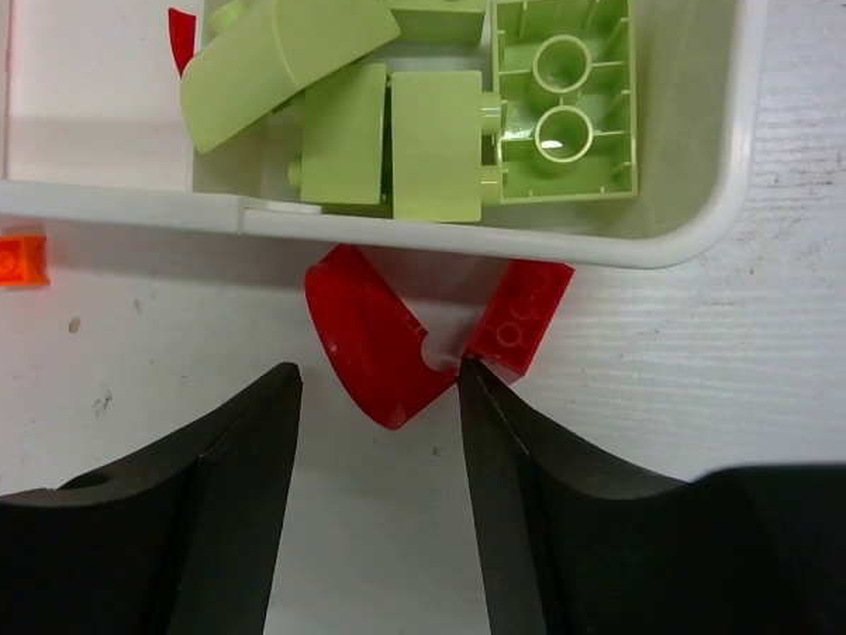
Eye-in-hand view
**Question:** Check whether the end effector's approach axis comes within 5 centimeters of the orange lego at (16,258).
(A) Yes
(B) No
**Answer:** B

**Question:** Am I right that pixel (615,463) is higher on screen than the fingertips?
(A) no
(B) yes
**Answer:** A

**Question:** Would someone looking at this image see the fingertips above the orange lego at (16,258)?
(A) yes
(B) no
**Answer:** B

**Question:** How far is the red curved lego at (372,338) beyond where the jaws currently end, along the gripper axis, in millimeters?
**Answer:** 7 millimeters

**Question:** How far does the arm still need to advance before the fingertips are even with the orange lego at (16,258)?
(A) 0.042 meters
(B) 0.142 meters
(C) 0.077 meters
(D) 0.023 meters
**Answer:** A

